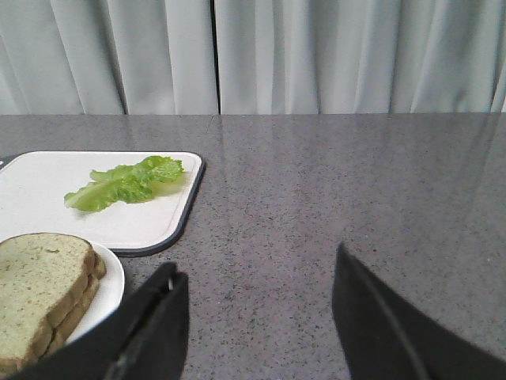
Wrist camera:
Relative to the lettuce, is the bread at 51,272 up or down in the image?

down

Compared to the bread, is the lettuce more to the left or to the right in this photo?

right

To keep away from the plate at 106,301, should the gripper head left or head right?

right

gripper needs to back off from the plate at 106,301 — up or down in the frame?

up

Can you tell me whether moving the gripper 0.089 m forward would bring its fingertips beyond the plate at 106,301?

nope

